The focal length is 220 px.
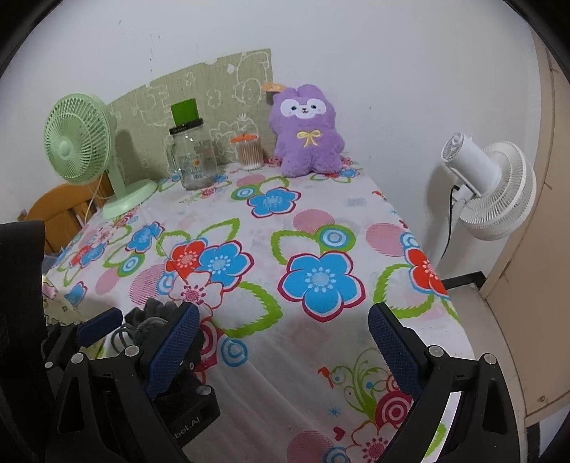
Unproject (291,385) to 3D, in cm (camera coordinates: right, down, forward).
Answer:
(0.6, 10.1, 13.3)

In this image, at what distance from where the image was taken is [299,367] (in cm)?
14.4

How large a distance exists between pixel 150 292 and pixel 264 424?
18.6 cm

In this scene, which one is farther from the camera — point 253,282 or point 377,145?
point 377,145

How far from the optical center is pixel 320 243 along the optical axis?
0.248 metres

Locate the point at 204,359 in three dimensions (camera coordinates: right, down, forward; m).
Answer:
(-0.064, 0.094, 0.153)

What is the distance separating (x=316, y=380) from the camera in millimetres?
134

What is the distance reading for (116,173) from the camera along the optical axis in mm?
409

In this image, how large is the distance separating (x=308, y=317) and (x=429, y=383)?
0.131 metres

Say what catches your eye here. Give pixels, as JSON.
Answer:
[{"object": "pouch", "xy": [149, 320]}]

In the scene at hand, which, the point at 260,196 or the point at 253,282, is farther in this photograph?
the point at 260,196

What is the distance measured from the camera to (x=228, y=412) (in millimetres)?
119

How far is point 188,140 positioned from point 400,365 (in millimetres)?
447

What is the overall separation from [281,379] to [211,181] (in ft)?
1.297

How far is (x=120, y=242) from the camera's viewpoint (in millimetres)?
313

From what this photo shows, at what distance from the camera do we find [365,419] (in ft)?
0.341

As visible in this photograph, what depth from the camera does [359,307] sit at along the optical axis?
0.177 meters
